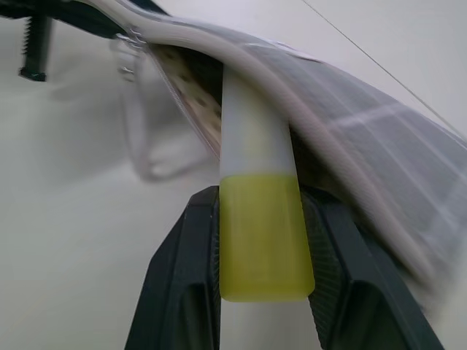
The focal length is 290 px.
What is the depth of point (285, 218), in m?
0.08
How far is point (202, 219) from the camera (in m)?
0.07
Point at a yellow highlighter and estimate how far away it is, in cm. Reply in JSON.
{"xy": [263, 248], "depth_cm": 7.4}
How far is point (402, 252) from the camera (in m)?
0.07
